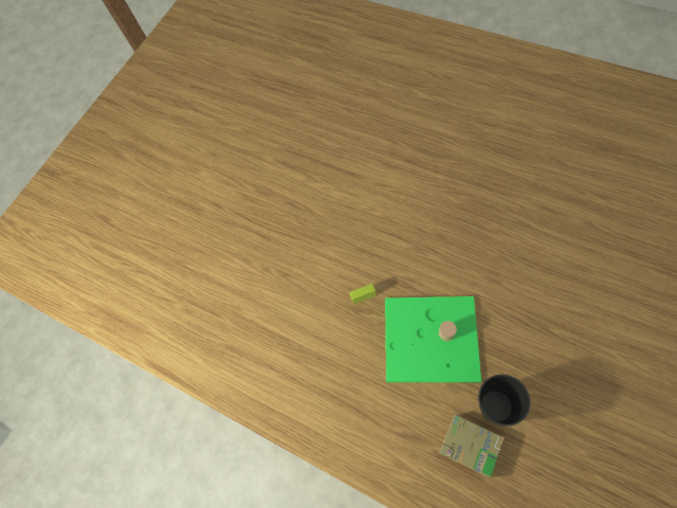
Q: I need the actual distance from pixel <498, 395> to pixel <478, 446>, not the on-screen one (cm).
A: 10.7
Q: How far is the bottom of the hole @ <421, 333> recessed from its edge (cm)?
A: 0.4
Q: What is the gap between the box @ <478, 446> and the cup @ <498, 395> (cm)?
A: 1.6
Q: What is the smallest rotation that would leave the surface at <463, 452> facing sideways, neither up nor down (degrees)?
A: 90
